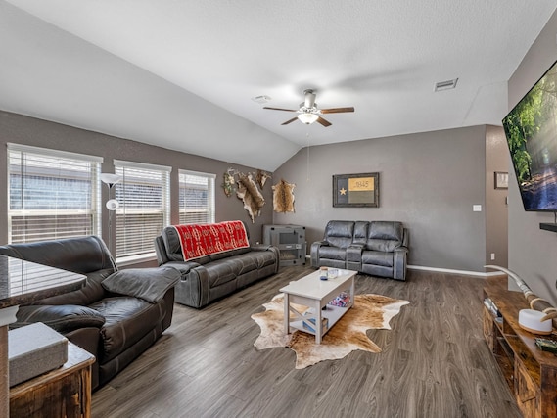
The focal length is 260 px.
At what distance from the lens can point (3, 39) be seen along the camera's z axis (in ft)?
7.19

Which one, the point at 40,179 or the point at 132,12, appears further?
the point at 40,179

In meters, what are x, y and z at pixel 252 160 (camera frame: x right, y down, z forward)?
(-0.57, -1.10, 5.87)

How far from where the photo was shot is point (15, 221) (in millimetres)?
2898

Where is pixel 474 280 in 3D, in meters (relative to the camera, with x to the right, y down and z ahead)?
(3.35, 1.22, 4.29)

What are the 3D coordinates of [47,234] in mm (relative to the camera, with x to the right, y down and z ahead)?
(-2655, 294, 3137)

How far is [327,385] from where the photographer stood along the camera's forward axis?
191 cm

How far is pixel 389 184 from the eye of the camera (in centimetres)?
537

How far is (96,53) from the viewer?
253 centimetres

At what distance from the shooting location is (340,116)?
168 inches

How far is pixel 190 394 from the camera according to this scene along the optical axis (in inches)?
73.1

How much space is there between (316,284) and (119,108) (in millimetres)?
3149

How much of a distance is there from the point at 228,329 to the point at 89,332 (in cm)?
130

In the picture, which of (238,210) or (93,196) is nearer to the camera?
(93,196)

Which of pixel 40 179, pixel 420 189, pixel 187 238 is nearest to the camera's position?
pixel 40 179

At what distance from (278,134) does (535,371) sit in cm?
491

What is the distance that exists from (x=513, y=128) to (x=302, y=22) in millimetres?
2023

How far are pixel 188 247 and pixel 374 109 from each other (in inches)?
136

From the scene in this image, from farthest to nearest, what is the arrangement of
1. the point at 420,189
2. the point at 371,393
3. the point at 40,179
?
1. the point at 420,189
2. the point at 40,179
3. the point at 371,393

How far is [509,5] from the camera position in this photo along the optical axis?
1838mm

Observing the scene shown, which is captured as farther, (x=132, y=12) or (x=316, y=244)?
(x=316, y=244)

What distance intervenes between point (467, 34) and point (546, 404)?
2651 millimetres

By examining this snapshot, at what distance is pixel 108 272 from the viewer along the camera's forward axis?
2.71m
